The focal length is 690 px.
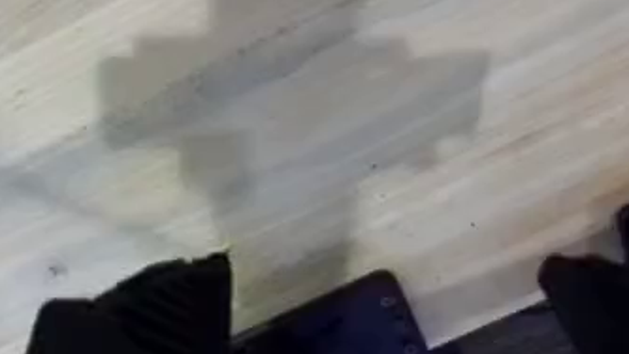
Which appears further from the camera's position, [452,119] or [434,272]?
[434,272]

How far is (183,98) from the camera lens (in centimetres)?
33.3

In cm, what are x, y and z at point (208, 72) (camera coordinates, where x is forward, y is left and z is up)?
(33.0, 5.2, 5.0)

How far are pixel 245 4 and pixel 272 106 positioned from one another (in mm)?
51

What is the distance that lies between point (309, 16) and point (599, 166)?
18.6 cm

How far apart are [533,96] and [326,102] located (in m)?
0.109

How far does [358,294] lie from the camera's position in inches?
15.40

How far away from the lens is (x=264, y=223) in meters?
0.369

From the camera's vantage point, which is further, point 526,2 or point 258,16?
point 526,2

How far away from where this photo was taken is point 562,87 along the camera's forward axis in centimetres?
37.4

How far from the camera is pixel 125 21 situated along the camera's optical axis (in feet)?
1.023

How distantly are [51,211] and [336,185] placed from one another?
0.491ft

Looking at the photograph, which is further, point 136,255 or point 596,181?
point 596,181

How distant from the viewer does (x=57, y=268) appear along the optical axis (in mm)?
354

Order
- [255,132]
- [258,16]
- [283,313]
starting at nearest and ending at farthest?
[258,16] → [255,132] → [283,313]

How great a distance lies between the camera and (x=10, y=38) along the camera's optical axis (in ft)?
0.995

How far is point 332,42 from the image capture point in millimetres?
338

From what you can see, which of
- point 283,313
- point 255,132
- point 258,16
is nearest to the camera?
point 258,16

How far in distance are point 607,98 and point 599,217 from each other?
2.83 inches

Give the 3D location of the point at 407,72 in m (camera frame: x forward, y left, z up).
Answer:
(0.352, -0.045, 0.051)

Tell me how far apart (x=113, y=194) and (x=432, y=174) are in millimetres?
169

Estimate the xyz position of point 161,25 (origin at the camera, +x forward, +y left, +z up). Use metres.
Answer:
(0.316, 0.071, 0.070)

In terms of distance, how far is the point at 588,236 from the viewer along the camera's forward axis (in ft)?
1.368
